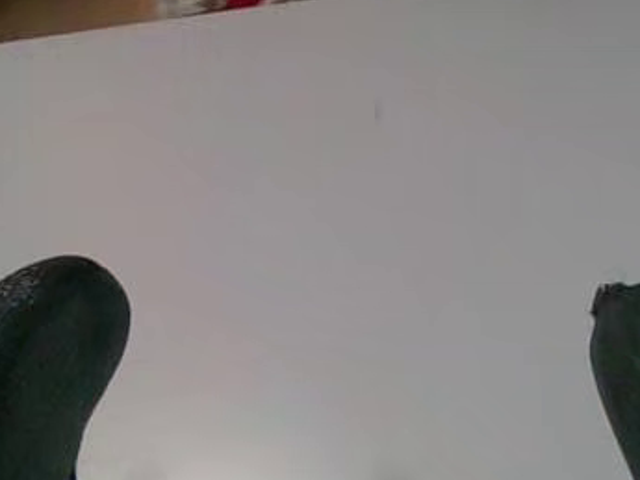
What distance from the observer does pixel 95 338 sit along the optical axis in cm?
9.3

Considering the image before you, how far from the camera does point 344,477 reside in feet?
0.758

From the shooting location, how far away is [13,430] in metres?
0.068

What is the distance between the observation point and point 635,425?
0.093 metres

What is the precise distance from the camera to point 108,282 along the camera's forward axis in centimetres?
10.0

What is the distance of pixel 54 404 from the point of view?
78 mm

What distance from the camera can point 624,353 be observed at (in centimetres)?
9.4

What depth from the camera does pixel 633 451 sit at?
94 mm
